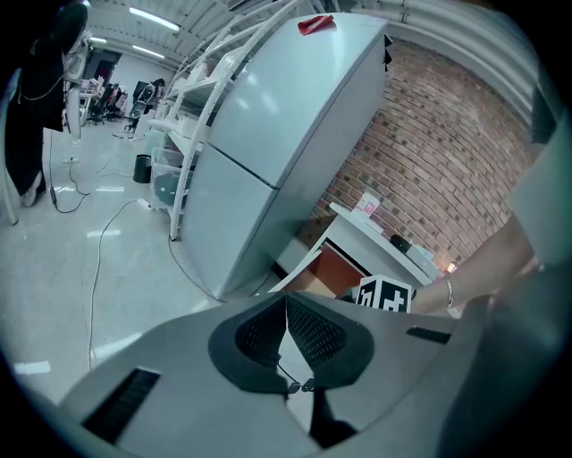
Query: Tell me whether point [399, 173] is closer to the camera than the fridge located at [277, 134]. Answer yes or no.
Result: No.
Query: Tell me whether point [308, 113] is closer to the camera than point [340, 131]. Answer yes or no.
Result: Yes.
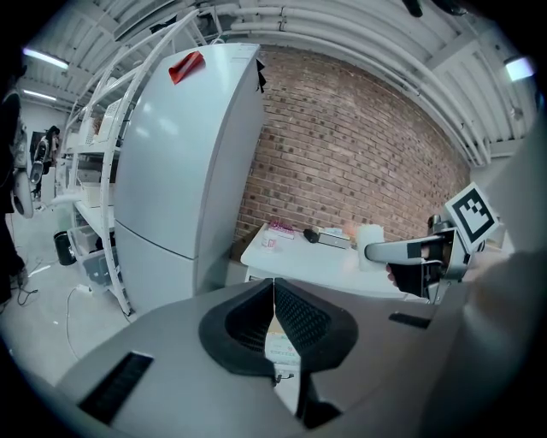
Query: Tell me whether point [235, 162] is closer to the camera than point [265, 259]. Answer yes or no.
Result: No.
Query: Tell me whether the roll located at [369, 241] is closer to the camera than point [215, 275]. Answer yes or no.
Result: Yes.
